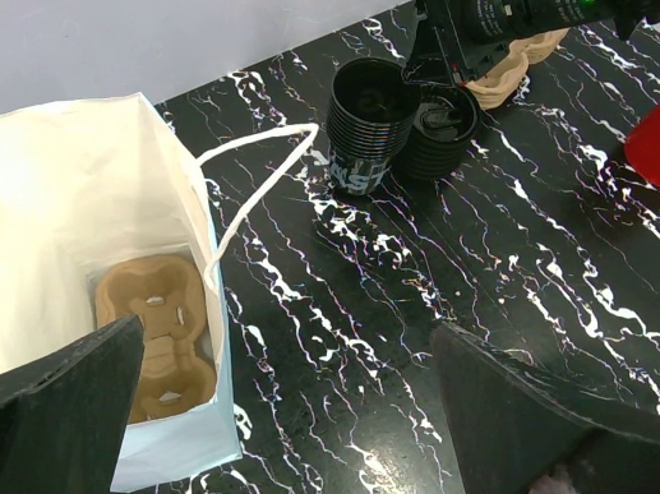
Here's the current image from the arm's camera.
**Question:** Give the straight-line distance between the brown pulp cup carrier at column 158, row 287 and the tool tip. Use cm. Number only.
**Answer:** 40.0

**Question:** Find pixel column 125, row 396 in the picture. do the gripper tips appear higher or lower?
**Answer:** higher

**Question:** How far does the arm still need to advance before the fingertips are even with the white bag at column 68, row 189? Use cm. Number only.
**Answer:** 20.7

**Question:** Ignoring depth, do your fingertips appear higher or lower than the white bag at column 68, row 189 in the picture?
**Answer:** lower

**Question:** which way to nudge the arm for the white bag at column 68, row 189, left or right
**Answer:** left

